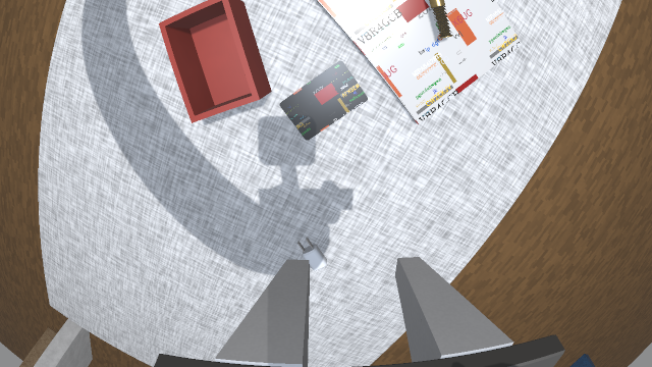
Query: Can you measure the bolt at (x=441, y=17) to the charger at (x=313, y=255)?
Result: 320 mm.
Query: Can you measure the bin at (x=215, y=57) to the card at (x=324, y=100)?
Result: 134 mm.
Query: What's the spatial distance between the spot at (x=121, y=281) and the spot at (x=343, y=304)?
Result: 392 mm.
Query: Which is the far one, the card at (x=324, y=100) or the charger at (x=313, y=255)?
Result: The charger.
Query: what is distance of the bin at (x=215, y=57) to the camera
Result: 326 mm.
